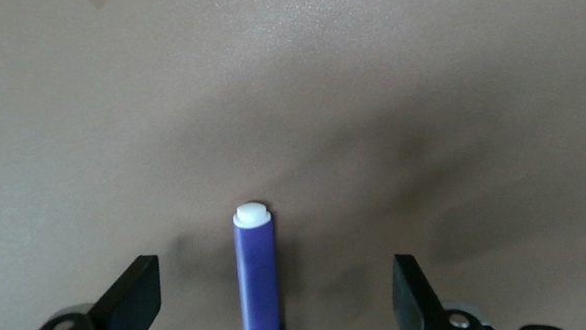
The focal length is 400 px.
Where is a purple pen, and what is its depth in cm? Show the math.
Pixel: (254, 224)
Endpoints: (238, 280), (276, 278)
Apparent span = √((276 - 238)² + (280 - 278)²) = 38 px
Actual span ≈ 1.5 cm
Distance from the camera = focal length × actual span / apparent span = 400 × 1.5 / 38 = 15.8 cm
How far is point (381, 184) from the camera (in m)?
0.160
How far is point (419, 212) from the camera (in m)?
0.160
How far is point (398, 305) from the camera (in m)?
0.140
